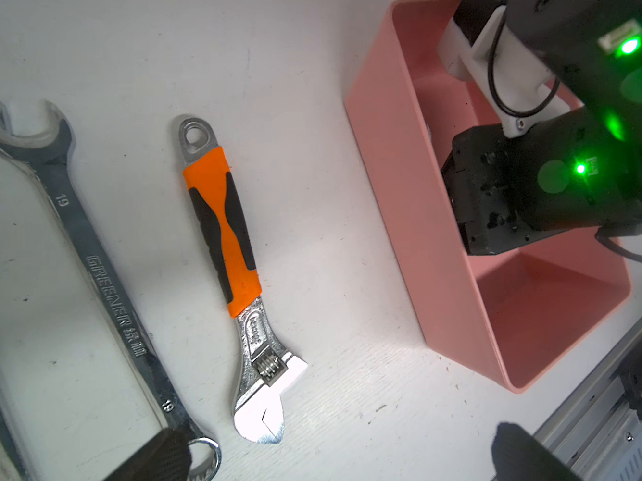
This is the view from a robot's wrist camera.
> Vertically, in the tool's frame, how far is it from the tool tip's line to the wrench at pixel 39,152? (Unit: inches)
Just 2.2 inches up.
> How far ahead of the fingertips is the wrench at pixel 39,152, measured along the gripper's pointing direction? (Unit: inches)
4.7 inches in the pointing direction.
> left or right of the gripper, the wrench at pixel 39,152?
My answer: left.
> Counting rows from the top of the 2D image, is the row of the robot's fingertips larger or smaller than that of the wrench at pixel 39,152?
The row number is larger for the robot's fingertips.
